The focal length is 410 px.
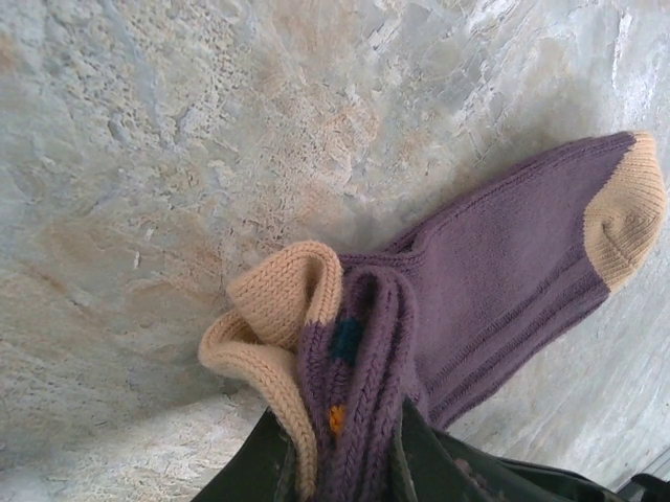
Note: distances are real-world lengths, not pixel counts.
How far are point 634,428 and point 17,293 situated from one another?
44.8 cm

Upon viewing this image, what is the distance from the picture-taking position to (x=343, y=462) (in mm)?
69

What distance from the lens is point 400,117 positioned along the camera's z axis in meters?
0.100

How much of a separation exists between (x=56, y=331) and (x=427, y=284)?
8.6cm

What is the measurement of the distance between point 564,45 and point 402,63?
0.068 metres

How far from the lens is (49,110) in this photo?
0.062 metres

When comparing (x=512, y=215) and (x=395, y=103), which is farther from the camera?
(x=512, y=215)

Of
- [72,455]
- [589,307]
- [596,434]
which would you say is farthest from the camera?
[596,434]

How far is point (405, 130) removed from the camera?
10.3 centimetres

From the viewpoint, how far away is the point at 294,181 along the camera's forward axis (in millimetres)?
90

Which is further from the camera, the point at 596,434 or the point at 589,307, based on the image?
the point at 596,434

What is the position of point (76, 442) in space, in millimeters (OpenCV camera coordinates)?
(-51, 38, 81)

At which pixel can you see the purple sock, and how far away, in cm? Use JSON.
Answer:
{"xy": [503, 271], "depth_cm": 13.4}

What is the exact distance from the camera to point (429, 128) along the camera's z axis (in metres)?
0.107

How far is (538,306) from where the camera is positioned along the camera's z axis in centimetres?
15.0

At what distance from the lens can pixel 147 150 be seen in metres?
0.071

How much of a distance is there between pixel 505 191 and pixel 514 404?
0.120m

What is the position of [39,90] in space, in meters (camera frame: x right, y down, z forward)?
(-0.044, -0.024, 0.061)
